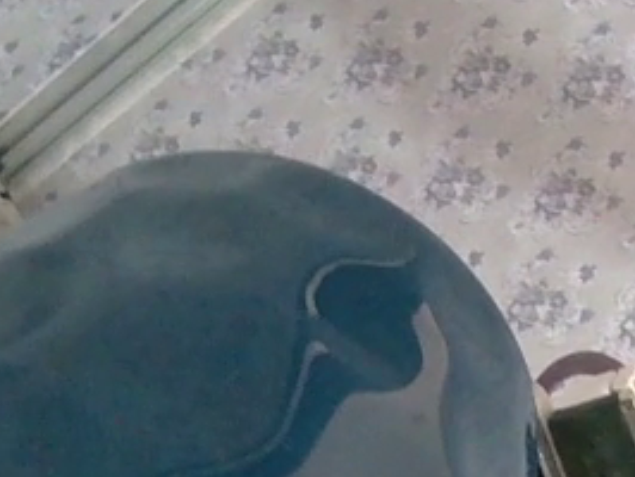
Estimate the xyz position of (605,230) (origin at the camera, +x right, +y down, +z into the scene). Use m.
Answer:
(0.217, -0.007, 0.697)

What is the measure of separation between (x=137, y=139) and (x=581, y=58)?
376mm

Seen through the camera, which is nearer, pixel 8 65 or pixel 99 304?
pixel 99 304

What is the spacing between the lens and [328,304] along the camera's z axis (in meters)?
0.096

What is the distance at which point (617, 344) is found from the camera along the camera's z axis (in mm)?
685

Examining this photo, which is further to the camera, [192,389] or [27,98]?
[27,98]

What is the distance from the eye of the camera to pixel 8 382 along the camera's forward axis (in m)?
0.071

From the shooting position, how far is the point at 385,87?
30.18 inches

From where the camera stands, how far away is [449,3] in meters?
0.754

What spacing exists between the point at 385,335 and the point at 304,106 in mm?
701

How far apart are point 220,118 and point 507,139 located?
241mm

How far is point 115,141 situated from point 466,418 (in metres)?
0.774

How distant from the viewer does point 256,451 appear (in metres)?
0.074

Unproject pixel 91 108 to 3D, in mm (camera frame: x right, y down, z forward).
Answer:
(-188, -107, 841)

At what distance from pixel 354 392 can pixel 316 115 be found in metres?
0.707

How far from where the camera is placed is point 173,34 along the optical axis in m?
0.815

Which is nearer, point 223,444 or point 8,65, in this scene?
point 223,444

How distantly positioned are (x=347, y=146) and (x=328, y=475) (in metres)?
0.704

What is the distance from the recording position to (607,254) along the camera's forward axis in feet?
2.279

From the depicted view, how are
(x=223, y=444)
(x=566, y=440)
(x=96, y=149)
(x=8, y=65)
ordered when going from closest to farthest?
(x=223, y=444) → (x=566, y=440) → (x=8, y=65) → (x=96, y=149)

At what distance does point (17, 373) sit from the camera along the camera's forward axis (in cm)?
7.2

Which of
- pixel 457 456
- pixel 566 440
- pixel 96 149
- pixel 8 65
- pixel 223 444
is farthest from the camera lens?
pixel 96 149

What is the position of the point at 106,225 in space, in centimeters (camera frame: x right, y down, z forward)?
(-2.1, -0.1, 9.8)
